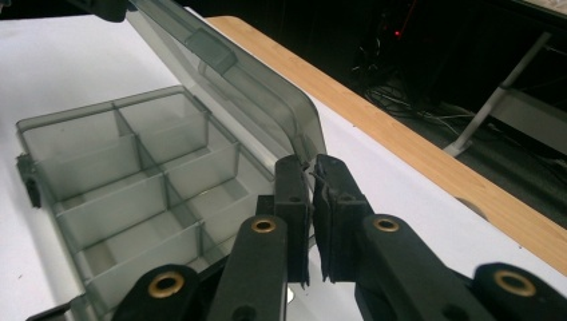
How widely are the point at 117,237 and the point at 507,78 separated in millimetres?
1558

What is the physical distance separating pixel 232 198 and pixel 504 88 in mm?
1489

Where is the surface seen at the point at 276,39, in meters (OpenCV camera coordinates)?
(-0.035, -0.618, 1.481)

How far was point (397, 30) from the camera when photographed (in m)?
1.738

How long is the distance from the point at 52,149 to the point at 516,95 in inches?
64.14

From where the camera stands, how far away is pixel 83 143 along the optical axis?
0.232m

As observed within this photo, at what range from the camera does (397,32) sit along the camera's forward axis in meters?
1.742

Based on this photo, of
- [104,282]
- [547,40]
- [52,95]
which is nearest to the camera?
[104,282]

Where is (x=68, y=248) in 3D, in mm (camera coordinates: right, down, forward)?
(-113, 46, 152)

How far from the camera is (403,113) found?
5.668 feet

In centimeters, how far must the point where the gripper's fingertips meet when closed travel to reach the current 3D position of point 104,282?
11.8

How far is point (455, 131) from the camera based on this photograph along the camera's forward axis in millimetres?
1662

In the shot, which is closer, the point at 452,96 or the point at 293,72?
the point at 293,72

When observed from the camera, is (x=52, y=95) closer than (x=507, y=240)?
No

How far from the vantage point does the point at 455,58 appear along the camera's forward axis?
140.0 centimetres

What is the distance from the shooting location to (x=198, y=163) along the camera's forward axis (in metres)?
0.217

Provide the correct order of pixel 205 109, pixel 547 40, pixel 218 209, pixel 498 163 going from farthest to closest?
1. pixel 498 163
2. pixel 547 40
3. pixel 205 109
4. pixel 218 209

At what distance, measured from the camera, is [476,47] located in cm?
137.7

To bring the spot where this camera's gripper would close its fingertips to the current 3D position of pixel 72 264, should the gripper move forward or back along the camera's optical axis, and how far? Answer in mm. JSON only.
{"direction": "forward", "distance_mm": 34}

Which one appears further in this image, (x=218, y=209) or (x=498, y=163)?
(x=498, y=163)

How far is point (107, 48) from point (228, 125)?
25.6cm

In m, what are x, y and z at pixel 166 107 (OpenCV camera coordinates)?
(-0.109, -0.050, 0.272)

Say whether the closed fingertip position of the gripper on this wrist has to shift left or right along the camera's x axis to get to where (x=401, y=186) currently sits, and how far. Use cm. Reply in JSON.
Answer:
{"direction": "right", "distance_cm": 11.1}

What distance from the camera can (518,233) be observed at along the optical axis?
0.301m

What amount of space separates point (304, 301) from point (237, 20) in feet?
1.803

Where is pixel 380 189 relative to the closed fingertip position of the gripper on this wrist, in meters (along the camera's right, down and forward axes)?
(0.087, 0.022, 0.172)

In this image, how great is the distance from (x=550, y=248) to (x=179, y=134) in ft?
1.248
